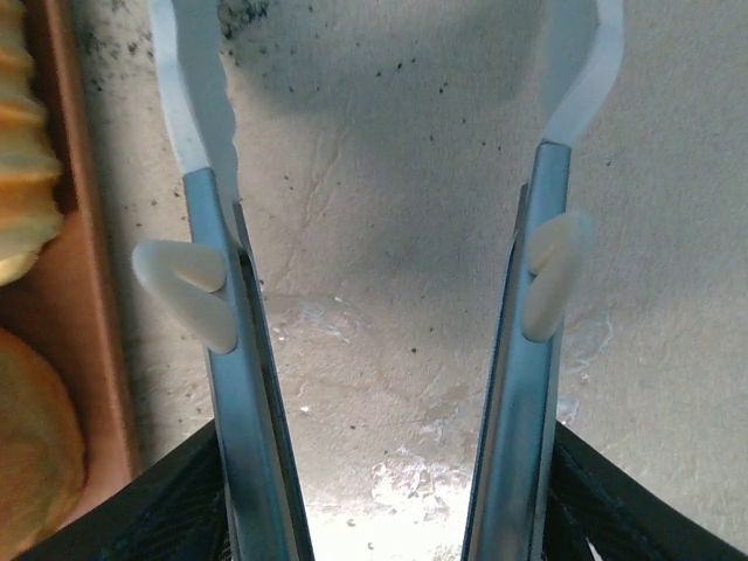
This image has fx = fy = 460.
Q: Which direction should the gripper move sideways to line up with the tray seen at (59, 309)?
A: Left
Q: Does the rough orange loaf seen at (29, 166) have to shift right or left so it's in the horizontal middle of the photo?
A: Right
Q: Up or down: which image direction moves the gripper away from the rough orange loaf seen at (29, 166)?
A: Down
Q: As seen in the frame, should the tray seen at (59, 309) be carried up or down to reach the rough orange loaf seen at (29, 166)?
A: Up
